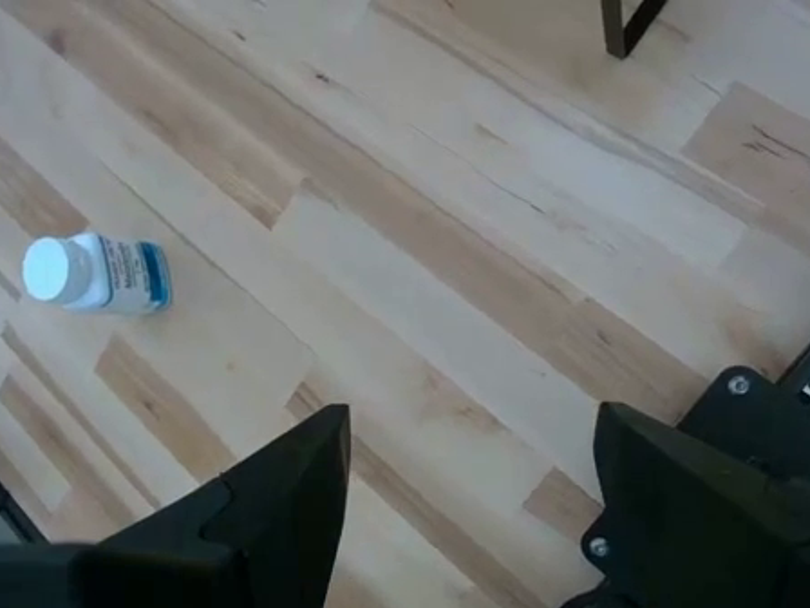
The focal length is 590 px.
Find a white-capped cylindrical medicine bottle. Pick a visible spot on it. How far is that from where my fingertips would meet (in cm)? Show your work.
Where the fingertips would meet: pixel (481, 432), depth ≈ 10.9 cm
White-capped cylindrical medicine bottle: pixel (91, 272), depth ≈ 36.5 cm
Forward = object depth - fingertip depth = 36.5 - 10.9 = 25.6 cm
Right of the fingertips ≈ -22.0 cm
Down from the fingertips ≈ -5.7 cm
Total distance = √(forward² + right² + down²) = √(25.6² + (-22.0)² + (-5.7)²) = 34.2 cm
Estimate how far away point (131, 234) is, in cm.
44.0
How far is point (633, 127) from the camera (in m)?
0.316
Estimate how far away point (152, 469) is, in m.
0.432
